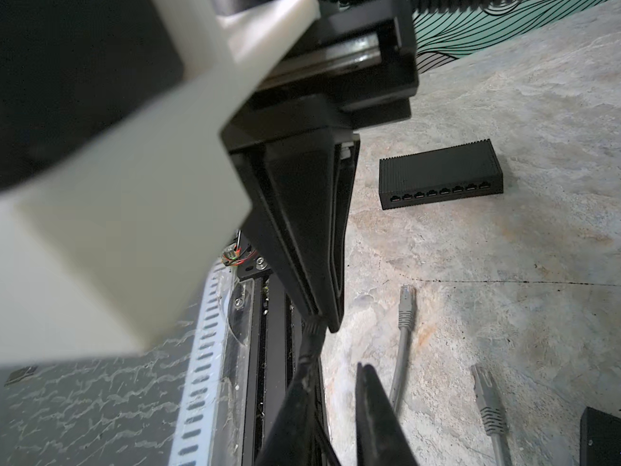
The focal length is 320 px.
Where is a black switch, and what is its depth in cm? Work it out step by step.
Location: (439, 169)
Opposite edges: (379, 182), (499, 165)
Span in pixels = √((499 - 379)² + (182 - 165)²) = 121 px
Real span ≈ 13.8 cm
Depth = focal length × real span / span in pixels = 320 × 13.8 / 121 = 36.5 cm
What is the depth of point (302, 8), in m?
0.083
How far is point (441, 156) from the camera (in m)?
0.410
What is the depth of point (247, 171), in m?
0.100
